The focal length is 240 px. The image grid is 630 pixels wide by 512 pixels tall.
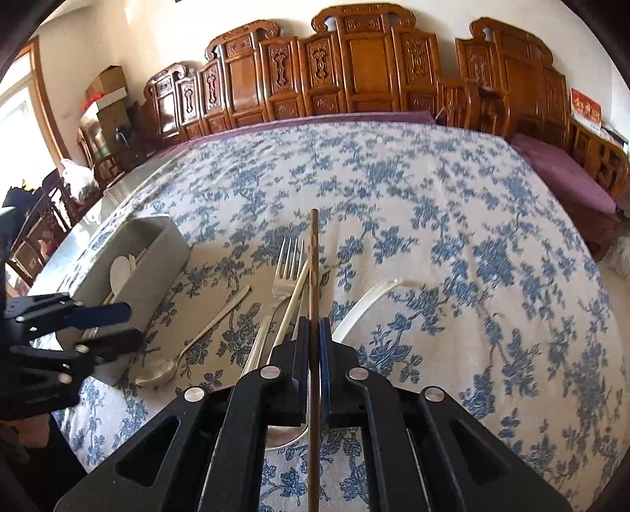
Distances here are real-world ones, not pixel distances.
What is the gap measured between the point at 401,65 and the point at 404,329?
4.016 feet

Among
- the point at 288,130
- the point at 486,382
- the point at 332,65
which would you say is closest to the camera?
the point at 486,382

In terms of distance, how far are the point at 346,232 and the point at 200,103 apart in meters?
1.59

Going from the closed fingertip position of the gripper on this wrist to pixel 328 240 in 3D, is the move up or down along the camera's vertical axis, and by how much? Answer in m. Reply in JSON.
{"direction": "up", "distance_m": 0.063}

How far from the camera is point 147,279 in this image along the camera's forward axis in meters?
0.21

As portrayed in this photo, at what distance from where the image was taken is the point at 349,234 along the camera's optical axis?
25.2cm

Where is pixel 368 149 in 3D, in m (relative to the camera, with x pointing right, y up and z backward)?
(0.101, 0.214, -0.401)

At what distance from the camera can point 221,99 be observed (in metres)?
1.15

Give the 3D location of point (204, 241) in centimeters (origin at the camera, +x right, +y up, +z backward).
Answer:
(-14.1, 3.1, -29.1)

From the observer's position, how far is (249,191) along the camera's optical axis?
0.35m

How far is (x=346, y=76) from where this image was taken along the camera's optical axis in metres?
0.92

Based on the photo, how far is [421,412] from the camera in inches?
2.43

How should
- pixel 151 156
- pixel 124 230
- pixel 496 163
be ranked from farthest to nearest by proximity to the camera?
pixel 151 156 → pixel 496 163 → pixel 124 230

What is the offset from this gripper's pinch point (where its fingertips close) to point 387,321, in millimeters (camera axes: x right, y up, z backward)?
(56, -7, -49)

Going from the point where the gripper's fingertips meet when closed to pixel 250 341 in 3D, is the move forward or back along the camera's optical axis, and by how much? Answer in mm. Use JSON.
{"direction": "forward", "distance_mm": 57}

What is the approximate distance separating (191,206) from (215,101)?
128.5cm

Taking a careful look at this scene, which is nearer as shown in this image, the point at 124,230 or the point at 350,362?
the point at 350,362

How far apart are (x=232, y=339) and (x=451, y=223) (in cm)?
25.3

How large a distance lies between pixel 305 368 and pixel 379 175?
0.31 metres

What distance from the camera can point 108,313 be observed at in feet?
0.45

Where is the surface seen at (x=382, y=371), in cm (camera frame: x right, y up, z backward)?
(4.8, -7.3, -15.3)

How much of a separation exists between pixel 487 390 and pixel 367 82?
126.0 centimetres

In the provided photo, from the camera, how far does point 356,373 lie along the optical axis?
3.16 inches

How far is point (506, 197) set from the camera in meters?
0.26

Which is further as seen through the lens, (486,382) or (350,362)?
(486,382)

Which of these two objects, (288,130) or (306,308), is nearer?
(306,308)

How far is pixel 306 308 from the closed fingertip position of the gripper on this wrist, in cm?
7.0
